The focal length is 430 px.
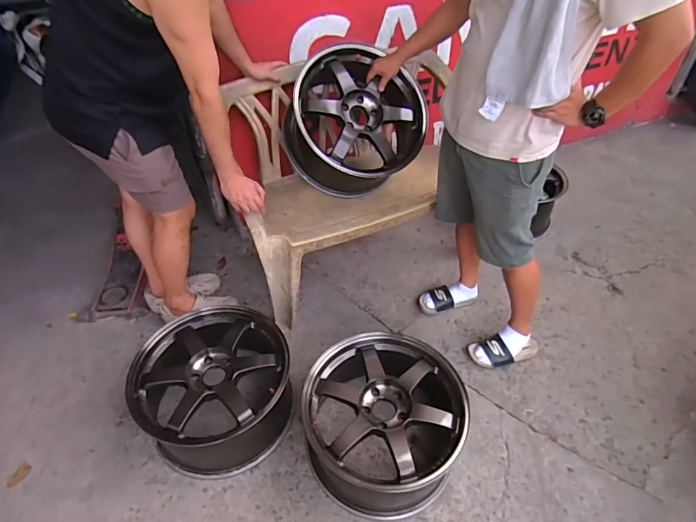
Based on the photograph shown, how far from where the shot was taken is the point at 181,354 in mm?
1447

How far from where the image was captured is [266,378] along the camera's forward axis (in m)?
1.631

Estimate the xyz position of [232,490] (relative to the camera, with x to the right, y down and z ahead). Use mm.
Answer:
(-356, 710, 1316)

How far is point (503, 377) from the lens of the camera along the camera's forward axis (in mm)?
1596

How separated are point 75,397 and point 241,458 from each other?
0.695m

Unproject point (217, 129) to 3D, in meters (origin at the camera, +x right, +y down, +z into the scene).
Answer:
(-0.375, -0.376, 1.221)

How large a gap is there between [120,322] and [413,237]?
138.4cm

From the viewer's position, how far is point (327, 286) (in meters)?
1.942

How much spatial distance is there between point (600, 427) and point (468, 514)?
0.582m

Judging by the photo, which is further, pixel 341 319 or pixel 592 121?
pixel 341 319

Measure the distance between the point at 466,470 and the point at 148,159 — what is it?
1.394 metres

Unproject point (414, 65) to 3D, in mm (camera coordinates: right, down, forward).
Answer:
(297, -864, 1884)

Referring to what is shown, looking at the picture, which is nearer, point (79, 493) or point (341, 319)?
point (79, 493)

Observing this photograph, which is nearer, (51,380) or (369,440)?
(369,440)

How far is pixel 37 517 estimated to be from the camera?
4.197 ft

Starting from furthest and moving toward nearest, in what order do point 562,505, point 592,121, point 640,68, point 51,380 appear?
1. point 51,380
2. point 562,505
3. point 592,121
4. point 640,68

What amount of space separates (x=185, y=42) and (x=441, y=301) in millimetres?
1295

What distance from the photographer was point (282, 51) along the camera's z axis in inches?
67.03

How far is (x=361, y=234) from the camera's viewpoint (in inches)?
62.80

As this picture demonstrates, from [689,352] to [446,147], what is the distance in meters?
1.312

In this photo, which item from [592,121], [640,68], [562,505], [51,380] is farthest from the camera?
[51,380]

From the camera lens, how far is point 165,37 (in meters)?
1.070

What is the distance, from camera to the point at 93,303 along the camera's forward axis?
6.010 ft
